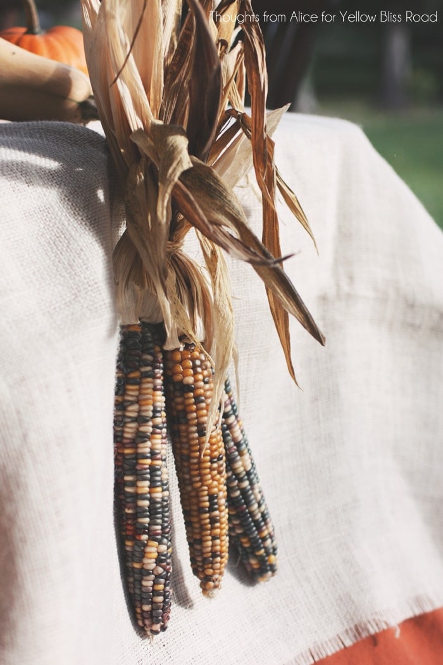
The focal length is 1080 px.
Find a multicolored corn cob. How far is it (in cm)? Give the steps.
Pixel: (143, 475)
Endpoints: (138, 323), (151, 633)
Size in the image = sqrt((151 - 138)^2 + (633 - 323)^2) = 310 px
True size ≈ 18.5 cm
Distance from the camera = focal length * true size / size in the image = 1080 * 18.5 / 310 = 64.5 cm
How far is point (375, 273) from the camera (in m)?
0.84
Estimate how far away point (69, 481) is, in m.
0.57
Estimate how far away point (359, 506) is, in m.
0.84
